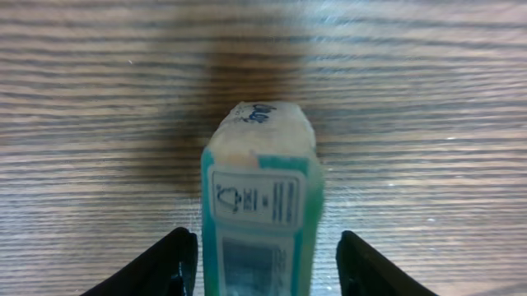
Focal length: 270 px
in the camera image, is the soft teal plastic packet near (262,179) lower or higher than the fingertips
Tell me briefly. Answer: In the camera image, the soft teal plastic packet near (262,179) appears higher than the fingertips.
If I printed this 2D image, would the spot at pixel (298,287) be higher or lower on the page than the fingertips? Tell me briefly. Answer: In the 2D image, the spot at pixel (298,287) appears lower than the fingertips.
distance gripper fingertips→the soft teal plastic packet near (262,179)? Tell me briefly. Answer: Straight-line range from the fingertips to the soft teal plastic packet near (262,179): 1.7 inches.
